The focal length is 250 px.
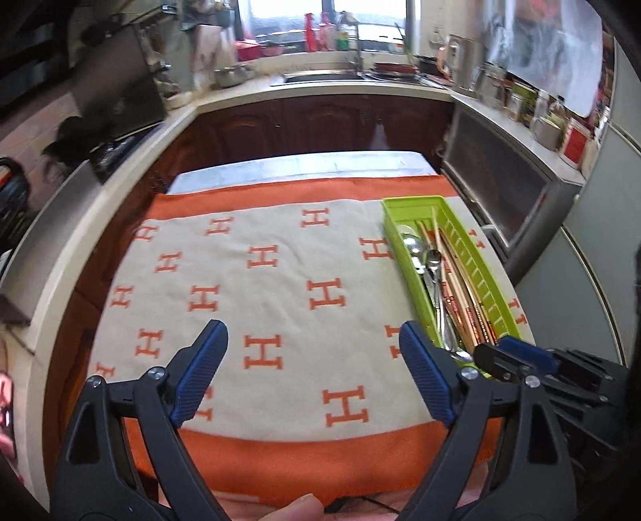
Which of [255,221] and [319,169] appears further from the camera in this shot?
[319,169]

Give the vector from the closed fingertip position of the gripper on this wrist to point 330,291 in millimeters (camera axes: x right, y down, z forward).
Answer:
(21, 16, 183)

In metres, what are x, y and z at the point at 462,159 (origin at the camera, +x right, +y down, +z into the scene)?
(0.593, -0.371, 0.808)

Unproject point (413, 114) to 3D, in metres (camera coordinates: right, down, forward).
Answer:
(0.405, -0.563, 0.836)

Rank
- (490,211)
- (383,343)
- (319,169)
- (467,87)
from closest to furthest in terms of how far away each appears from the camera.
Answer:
(383,343), (319,169), (490,211), (467,87)

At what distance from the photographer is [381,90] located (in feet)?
2.499

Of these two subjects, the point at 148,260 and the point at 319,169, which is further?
the point at 319,169

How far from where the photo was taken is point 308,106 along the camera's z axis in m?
0.813

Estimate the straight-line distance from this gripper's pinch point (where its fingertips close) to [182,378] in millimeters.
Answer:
76

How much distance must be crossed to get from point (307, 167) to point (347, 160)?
9.7 centimetres

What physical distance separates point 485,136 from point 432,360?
89.9 centimetres

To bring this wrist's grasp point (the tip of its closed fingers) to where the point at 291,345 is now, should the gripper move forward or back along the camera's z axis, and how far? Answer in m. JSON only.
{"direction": "forward", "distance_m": 0.138}

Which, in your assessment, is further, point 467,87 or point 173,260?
point 467,87

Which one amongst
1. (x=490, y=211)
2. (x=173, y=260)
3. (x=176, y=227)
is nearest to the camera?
(x=173, y=260)

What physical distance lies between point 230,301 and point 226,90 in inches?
39.70

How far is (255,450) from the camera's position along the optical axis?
0.186m

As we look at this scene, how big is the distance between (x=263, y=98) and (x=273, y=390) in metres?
0.903

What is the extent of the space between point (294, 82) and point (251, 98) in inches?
7.88

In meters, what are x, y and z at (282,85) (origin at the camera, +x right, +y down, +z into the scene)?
(-0.124, -0.652, 0.801)

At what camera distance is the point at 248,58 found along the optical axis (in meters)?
1.013

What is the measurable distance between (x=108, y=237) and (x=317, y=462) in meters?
0.529

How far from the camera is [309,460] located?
0.588 feet

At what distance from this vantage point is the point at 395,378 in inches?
9.20

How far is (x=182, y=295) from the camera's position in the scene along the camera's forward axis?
1.039ft

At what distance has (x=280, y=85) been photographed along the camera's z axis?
80.4cm

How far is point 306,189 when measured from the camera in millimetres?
459

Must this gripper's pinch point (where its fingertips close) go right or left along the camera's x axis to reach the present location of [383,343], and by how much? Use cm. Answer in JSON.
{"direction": "right", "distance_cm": 7.9}
